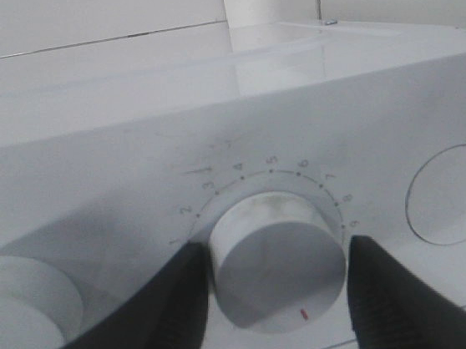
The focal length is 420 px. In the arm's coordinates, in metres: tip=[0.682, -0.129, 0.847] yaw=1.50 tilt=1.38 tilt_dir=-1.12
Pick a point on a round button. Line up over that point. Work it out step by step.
Round button: pixel (455, 194)
Where the gripper would land: (268, 270)
Error right in the picture ≈ -0.010 m, after correcting for the viewing angle (in raw pixels, the point is right of the landing spot)
Error up in the picture ≈ 0.004 m
Picture right, in the arm's axes = (cos(yaw), sin(yaw)) = (cos(1.50), sin(1.50)) = (0.071, 0.997)
Picture up, in the arm's axes = (-sin(yaw), cos(yaw)) = (-0.997, 0.071)
Move = error right × picture right + error up × picture up = -0.010 × (0.071, 0.997) + 0.004 × (-0.997, 0.071) = (-0.005, -0.010) m
Goal = tip + move = (0.682, -0.129) + (-0.005, -0.010) = (0.677, -0.139) m
Length of the move = √((-0.005)² + (-0.010)²) = 0.011 m
Lined up to begin with (within 0.02 m)? 0.011 < 0.02, so yes
